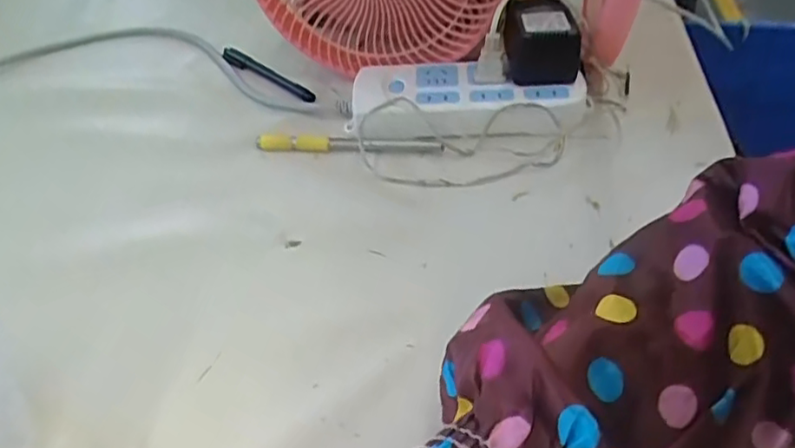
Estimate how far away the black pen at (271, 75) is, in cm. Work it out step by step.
Opposite edges: (222, 51), (315, 101)
True size across the line of sight ≈ 9.8 cm
Apparent size = √((315 - 222)² + (101 - 51)²) = 106 px
Focal length ≈ 620 px
Depth = focal length × true size / apparent size = 620 × 9.8 / 106 = 57.3 cm
